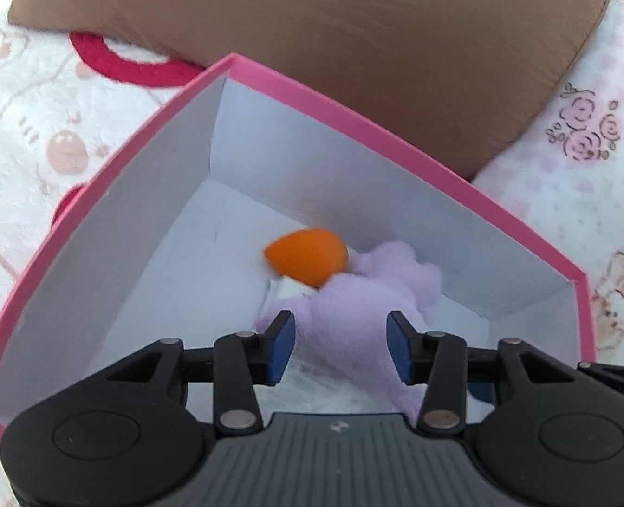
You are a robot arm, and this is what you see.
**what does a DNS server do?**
Translates domain names into IP addresses.

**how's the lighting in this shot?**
Fairly even and soft, no harsh glare.

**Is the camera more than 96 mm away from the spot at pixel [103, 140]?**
yes

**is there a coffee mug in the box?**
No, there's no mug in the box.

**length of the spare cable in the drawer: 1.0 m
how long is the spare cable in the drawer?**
The spare cable is 1.0 m long.

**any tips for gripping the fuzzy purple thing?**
Close gently, it looks soft and squashable.

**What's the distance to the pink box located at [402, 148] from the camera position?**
roughly 178 mm

